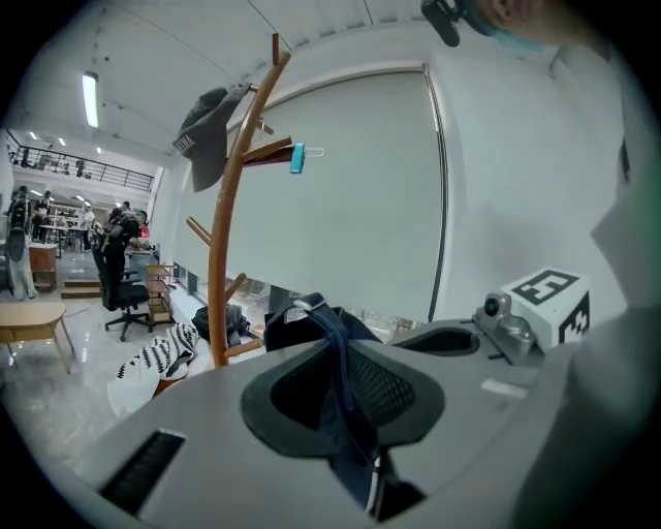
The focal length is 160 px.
Q: Let me know the depth of point (190, 276).
A: 163.9 centimeters
Q: What is the depth separation between point (475, 276) and point (287, 249), the farther of the two?
A: 49.3 centimeters
Q: Need to know the nearer one: point (333, 256) or point (237, 259).
A: point (333, 256)
Q: What's the distance to point (360, 275) from the camera position?
A: 71.0 centimeters
